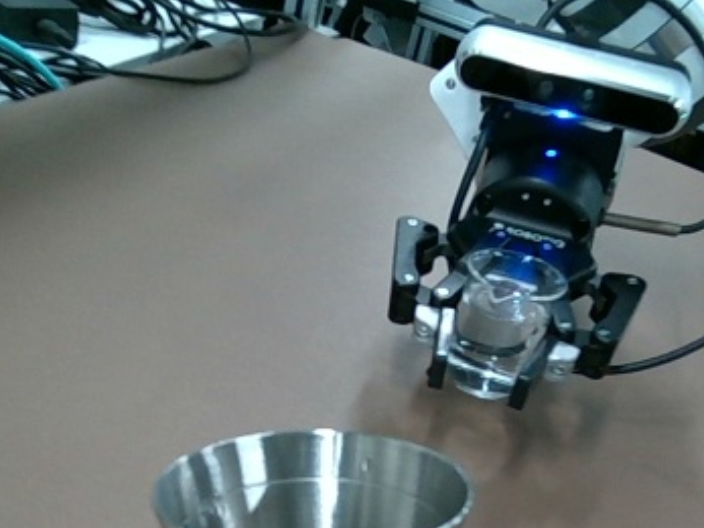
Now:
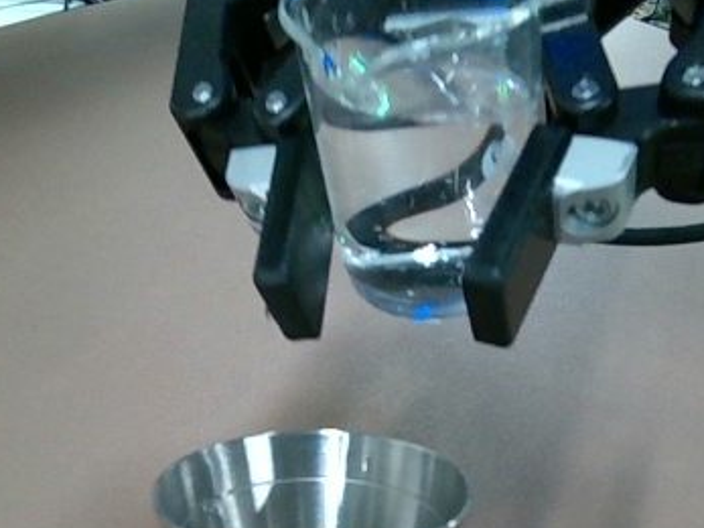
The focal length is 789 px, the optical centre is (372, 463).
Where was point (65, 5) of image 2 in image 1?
out of view
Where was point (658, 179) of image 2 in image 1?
moved
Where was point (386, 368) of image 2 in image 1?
hidden
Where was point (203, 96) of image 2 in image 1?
moved
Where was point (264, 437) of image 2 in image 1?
moved
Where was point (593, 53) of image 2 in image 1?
moved
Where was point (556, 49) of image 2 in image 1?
moved
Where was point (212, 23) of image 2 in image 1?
moved
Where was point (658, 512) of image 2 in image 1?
out of view
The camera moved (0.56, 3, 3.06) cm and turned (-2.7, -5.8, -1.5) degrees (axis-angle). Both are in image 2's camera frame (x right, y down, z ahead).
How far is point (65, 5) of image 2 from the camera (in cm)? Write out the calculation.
Match in image 1: out of view, so can't triangulate
Depth ≈ 61.9 cm
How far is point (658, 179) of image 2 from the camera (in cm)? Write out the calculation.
Match in image 1: it moved, so can't triangulate
Depth ≈ 17.0 cm
